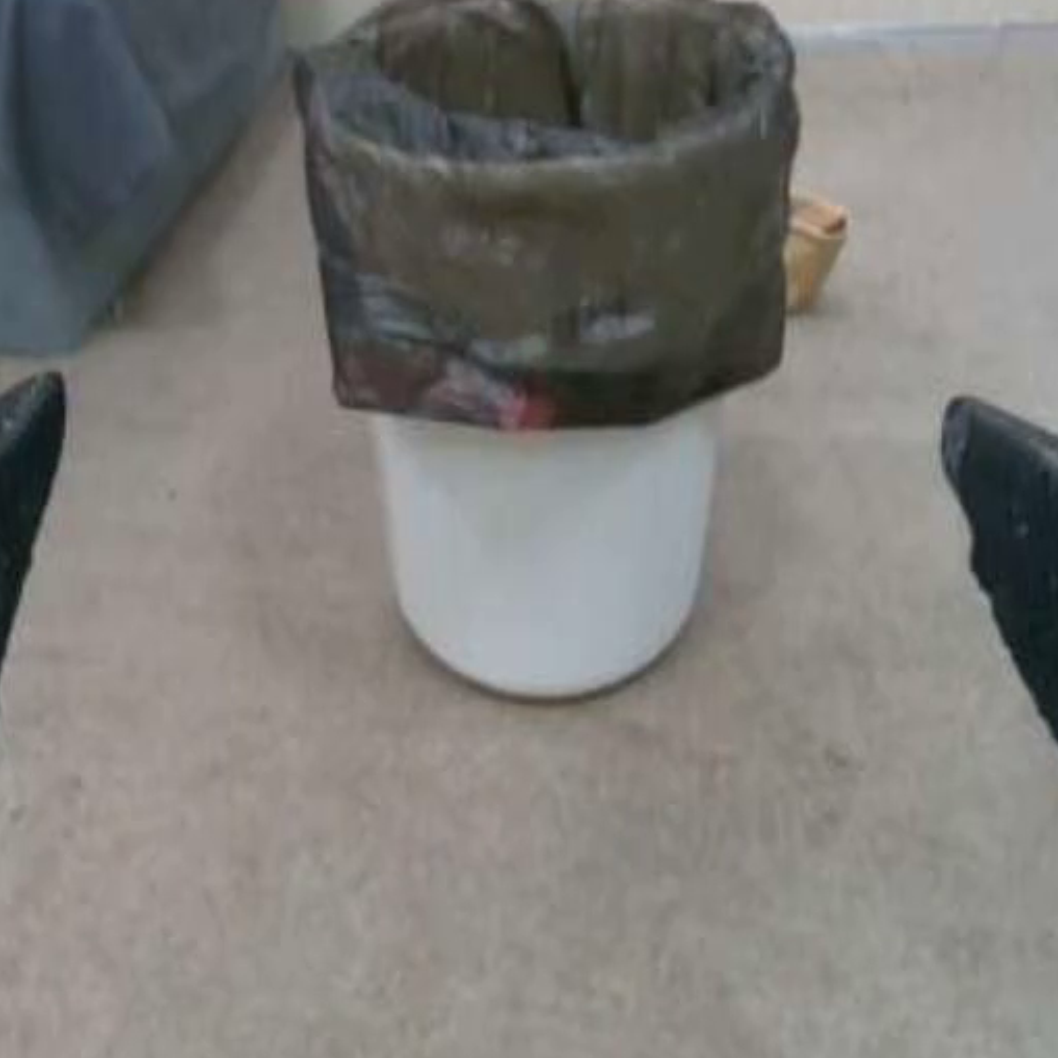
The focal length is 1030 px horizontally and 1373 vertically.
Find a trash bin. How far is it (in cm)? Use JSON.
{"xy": [543, 169], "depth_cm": 44.4}
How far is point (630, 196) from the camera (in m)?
0.444
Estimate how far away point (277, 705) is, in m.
0.602
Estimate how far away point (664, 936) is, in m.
0.469
